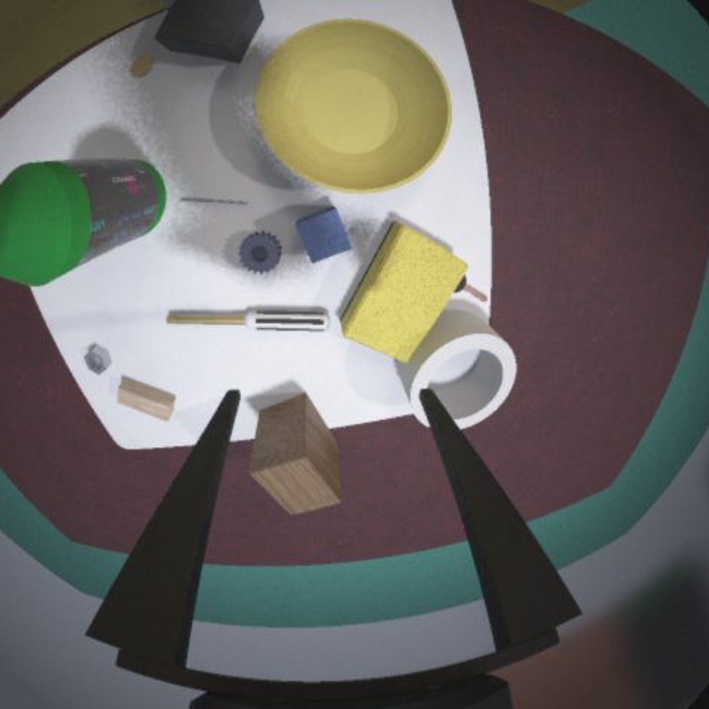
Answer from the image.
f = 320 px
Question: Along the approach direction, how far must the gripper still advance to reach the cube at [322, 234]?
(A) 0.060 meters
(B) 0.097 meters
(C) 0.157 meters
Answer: B

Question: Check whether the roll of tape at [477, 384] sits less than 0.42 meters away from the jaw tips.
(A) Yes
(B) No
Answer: A

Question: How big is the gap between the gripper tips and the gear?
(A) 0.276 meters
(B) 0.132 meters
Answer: B

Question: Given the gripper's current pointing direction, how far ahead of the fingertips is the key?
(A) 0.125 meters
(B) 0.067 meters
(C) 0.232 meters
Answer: A

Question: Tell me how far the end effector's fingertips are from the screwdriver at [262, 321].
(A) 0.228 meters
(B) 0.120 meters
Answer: B

